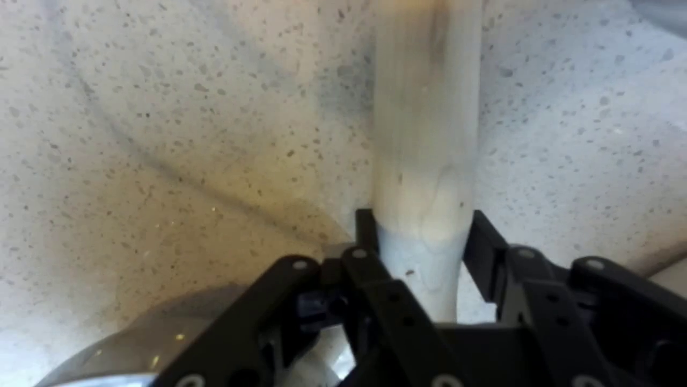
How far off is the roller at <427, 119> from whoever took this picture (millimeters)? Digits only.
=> 137
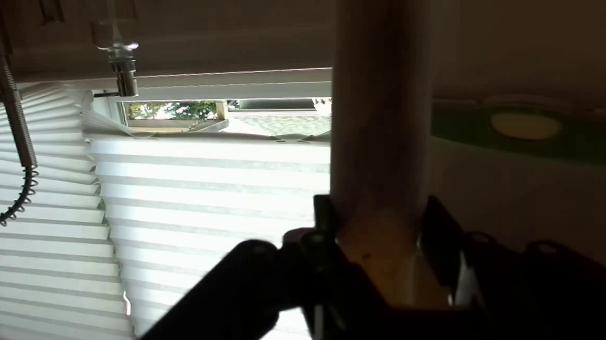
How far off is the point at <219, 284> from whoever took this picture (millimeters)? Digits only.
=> 101
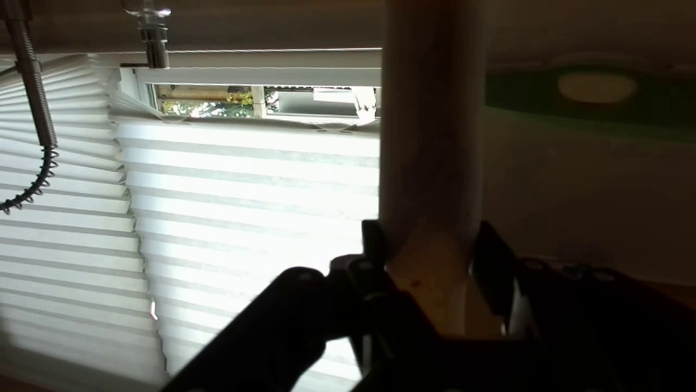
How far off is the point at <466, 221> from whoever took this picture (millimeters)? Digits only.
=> 153
